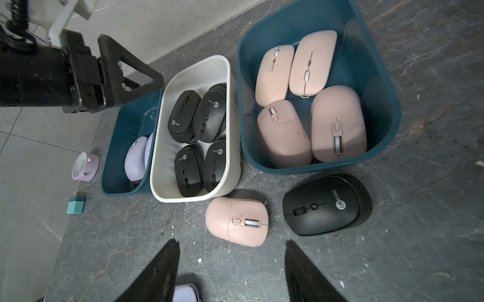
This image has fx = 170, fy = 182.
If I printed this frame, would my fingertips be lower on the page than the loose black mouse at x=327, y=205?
yes
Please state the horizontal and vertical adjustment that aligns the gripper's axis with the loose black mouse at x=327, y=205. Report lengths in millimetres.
107 mm to the right / 51 mm down
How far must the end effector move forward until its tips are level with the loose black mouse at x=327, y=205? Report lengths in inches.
3.4 in
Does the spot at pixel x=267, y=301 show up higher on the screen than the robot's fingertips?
no
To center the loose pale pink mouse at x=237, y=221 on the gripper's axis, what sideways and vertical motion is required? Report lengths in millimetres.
5 mm to the right / 99 mm down
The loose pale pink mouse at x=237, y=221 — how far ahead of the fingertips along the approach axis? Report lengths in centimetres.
10.8 cm
